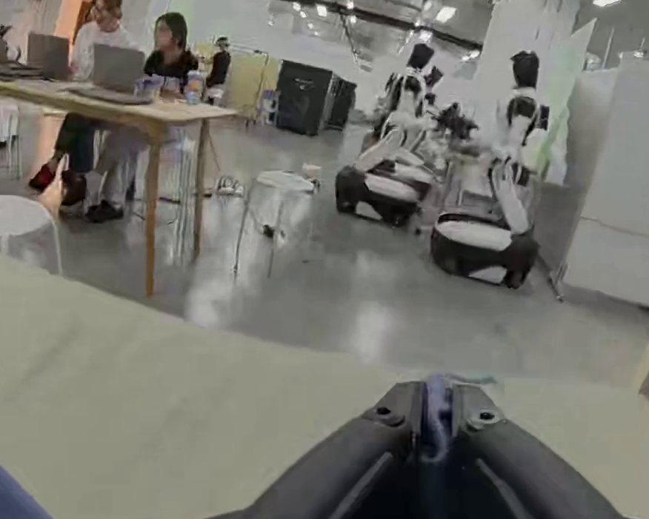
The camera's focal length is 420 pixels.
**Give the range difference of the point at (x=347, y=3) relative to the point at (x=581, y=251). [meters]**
4.71 meters

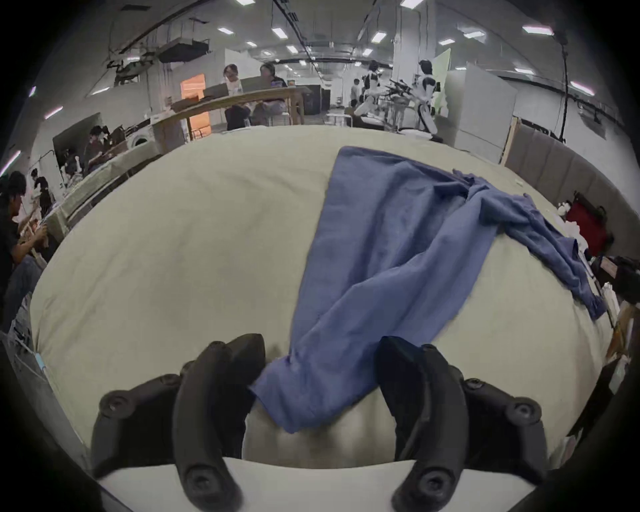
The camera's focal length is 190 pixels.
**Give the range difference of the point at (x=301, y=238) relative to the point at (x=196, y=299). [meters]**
0.05 meters

